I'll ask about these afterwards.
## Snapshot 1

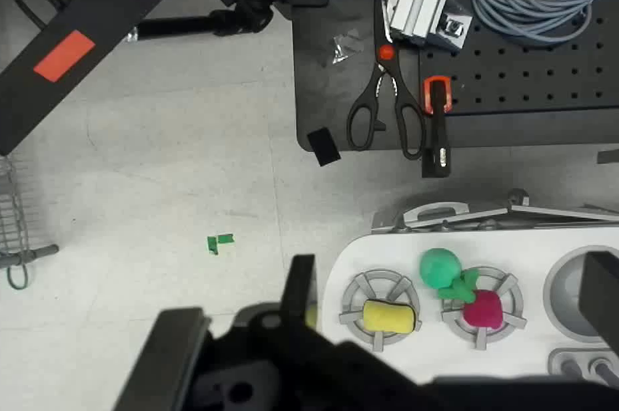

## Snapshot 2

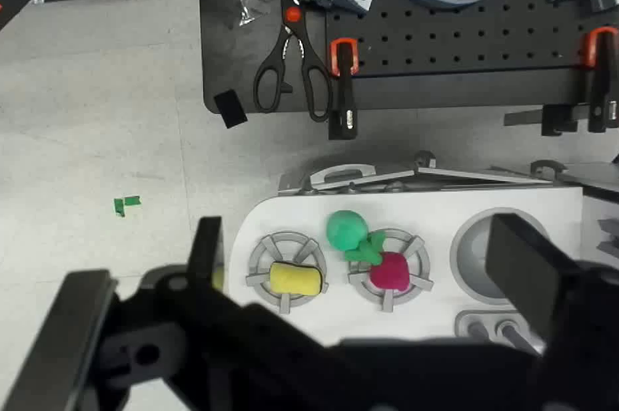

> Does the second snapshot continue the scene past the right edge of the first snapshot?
Yes
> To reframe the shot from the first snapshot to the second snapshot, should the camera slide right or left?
Right
